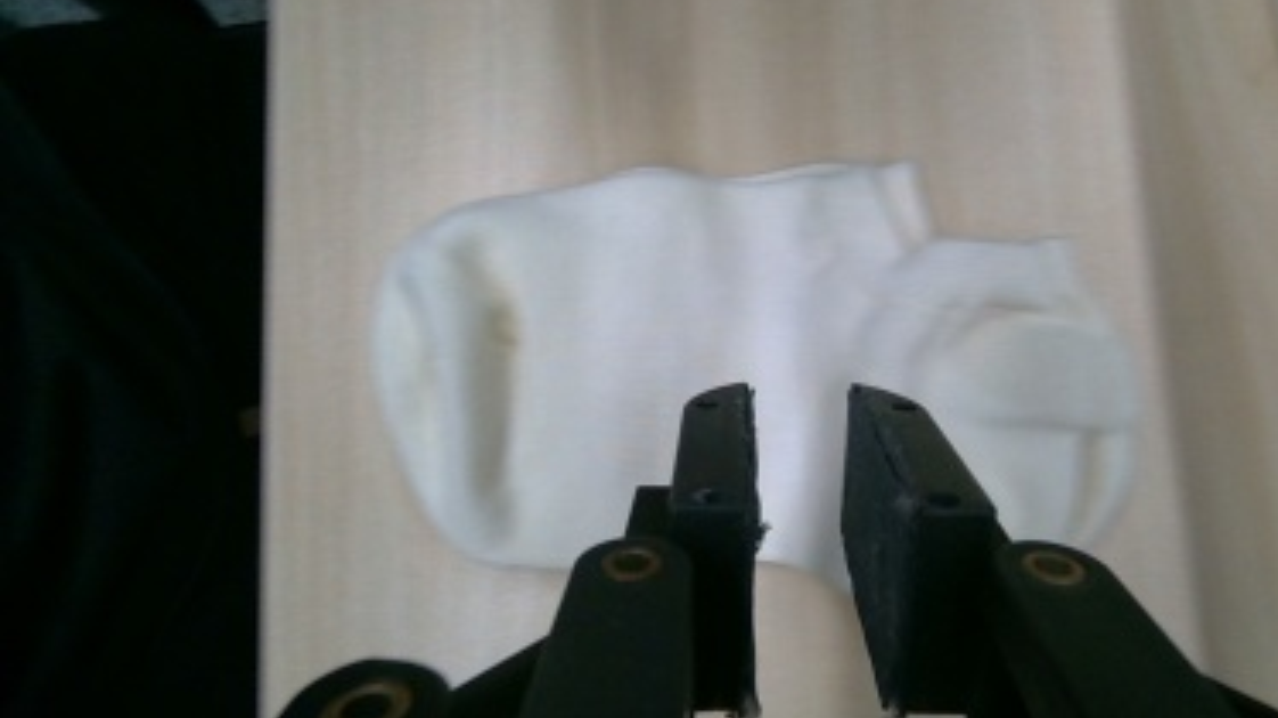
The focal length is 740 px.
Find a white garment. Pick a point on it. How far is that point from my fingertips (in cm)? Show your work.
Where the fingertips would meet: pixel (781, 446), depth ≈ 11.2 cm
White garment: pixel (616, 295), depth ≈ 17.2 cm
Ahead = object depth - fingertip depth = 17.2 - 11.2 = 6.0 cm
Right of the fingertips ≈ -3.3 cm
Down from the fingertips ≈ -3.1 cm
Straight-line distance = sqrt(ahead^2 + right^2 + down^2) = sqrt(6.0^2 + (-3.3)^2 + (-3.1)^2) = 7.5 cm
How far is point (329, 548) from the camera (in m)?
0.168
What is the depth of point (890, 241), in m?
0.170
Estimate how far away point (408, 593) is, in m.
0.166
